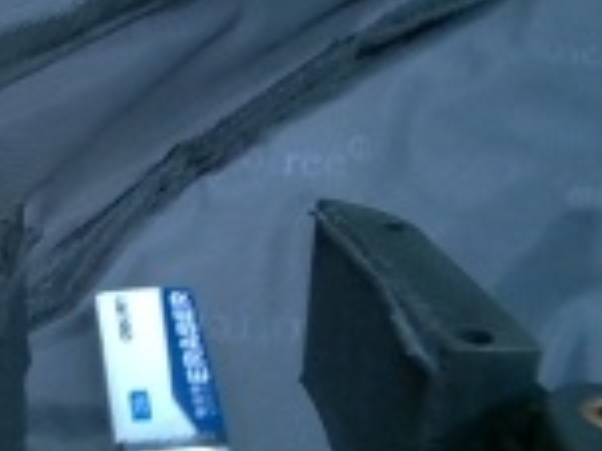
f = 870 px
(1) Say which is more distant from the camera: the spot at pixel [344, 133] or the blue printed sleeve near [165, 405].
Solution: The spot at pixel [344, 133].
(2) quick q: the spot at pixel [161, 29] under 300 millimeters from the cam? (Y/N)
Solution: Y.
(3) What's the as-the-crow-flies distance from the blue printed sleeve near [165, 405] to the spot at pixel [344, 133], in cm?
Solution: 8.1 centimeters.
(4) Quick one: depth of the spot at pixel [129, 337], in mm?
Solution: 146 millimeters.
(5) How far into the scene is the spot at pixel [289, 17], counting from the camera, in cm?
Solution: 19.1 centimeters.
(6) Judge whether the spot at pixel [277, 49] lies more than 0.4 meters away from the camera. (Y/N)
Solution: N.
